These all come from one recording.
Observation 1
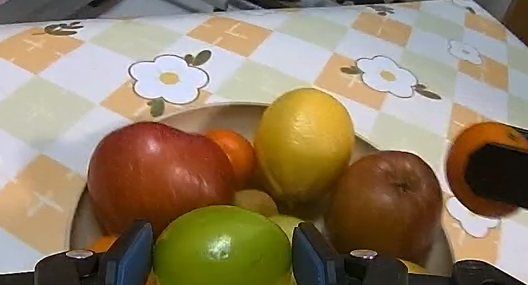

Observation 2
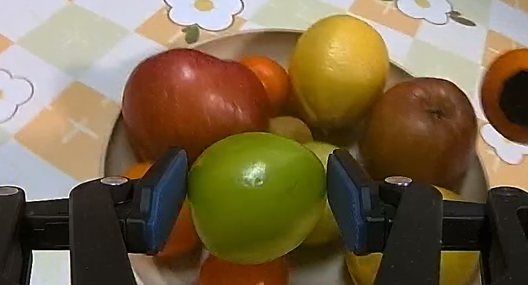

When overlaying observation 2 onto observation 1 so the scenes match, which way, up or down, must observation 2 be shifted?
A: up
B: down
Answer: B
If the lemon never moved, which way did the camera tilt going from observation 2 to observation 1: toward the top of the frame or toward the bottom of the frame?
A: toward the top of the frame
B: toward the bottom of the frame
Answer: A
